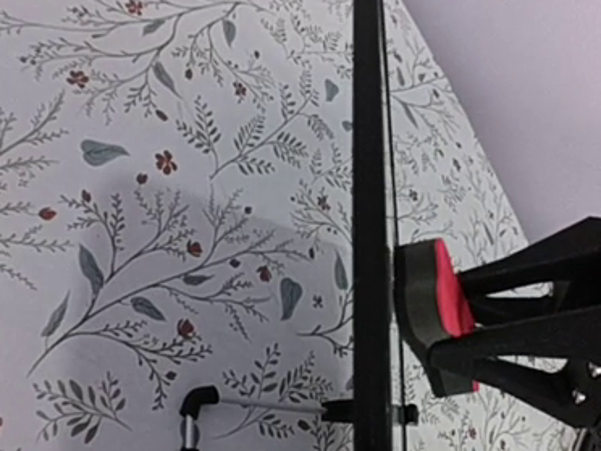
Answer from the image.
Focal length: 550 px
In this photo, of pixel x=590, y=5 and pixel x=588, y=241, the more distant one is pixel x=590, y=5.
In this photo, of pixel x=545, y=105 and pixel x=128, y=191, the more distant one is pixel x=545, y=105.
In this photo, of pixel x=490, y=312 and pixel x=496, y=60, the more distant one is pixel x=496, y=60.
Looking through the camera, pixel x=458, y=15 is about 75.1 cm away.
